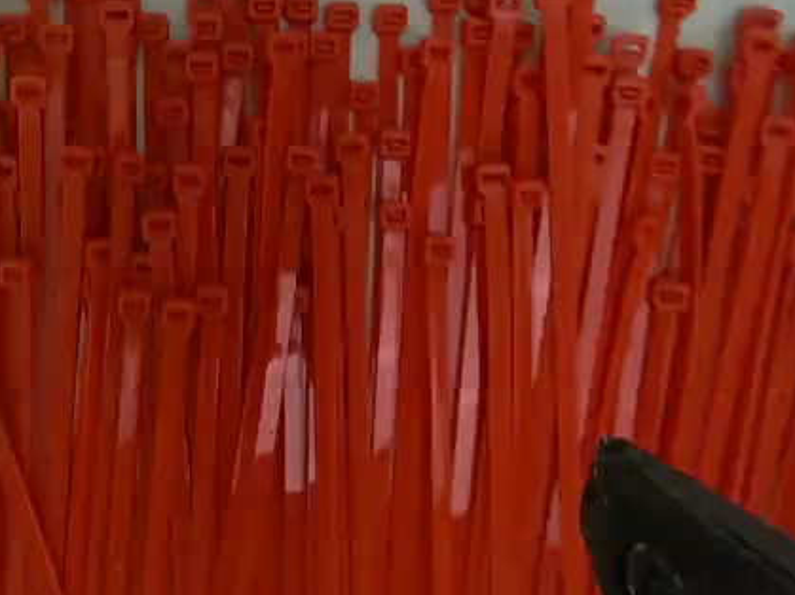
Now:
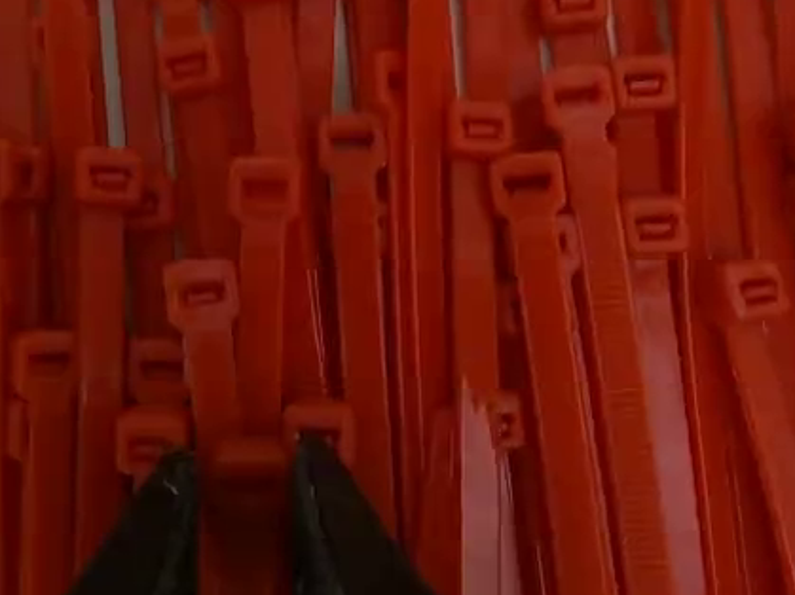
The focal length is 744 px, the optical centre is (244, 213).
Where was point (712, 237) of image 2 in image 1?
[426, 223]
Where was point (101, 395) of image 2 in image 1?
[126, 270]
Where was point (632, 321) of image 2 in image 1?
[379, 259]
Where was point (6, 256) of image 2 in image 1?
[84, 202]
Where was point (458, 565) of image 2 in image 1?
on the gripper
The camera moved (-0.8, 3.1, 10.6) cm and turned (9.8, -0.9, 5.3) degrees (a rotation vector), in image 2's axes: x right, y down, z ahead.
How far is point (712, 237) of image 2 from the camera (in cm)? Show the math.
In image 1: (426, 223)
Lens distortion: small
With the camera's turn undone = (426, 223) rotated by (-9.8, 0.9, -5.3) degrees = (447, 334)
Disparity in x = 447 - 712 = -265 px
Pixels from centre = 447 - 244 = 203 px
Depth = (focal length * move right - pixels from centre * move ahead) / disparity = (744 * (-0.8) - 203 * 10.6) / (-265) = (-595.2 - 2151.8) / (-265) = -2747 / (-265) = 10.4 cm
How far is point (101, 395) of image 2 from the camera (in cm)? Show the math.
In image 1: (126, 270)
Lens distortion: small
With the camera's turn undone = (126, 270) rotated by (-9.8, 0.9, -5.3) degrees = (147, 411)
Disparity in x = 147 - 101 = 46 px
Pixels from centre = 147 - 244 = -97 px
Depth = (focal length * move right - pixels from centre * move ahead) / disparity = (744 * (-0.8) - (-97) * 10.6) / 46 = (-595.2 - (-1028.2)) / 46 = 433 / 46 = 9.4 cm
